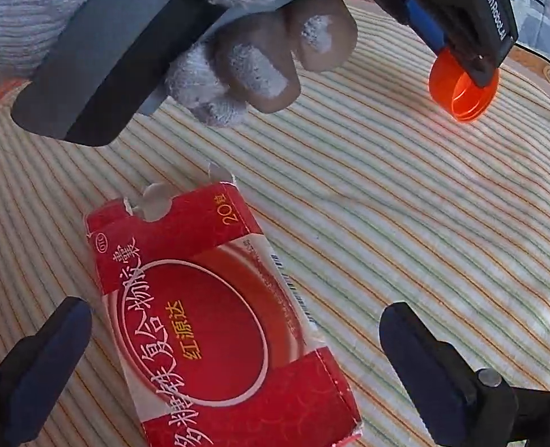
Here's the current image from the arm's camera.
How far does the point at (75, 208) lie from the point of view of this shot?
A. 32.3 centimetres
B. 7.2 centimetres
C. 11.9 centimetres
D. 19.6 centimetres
D
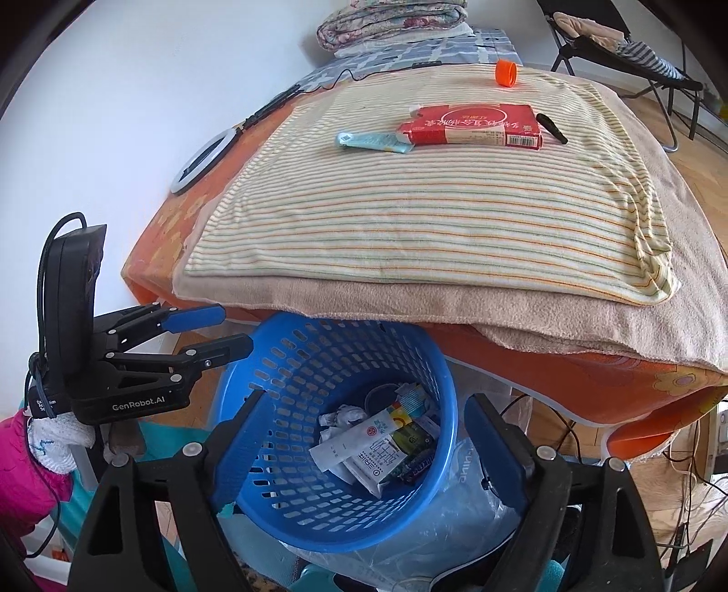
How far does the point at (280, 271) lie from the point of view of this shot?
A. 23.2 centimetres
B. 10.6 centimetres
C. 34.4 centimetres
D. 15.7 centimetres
A
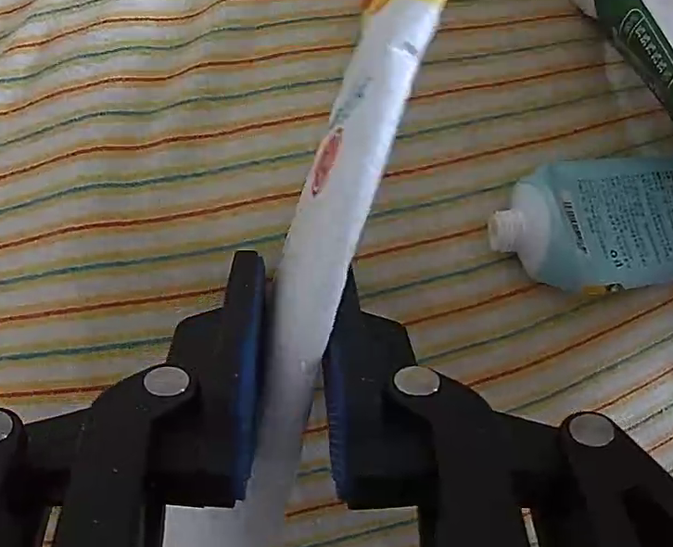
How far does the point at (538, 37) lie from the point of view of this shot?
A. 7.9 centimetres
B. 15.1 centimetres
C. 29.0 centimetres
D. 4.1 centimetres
B
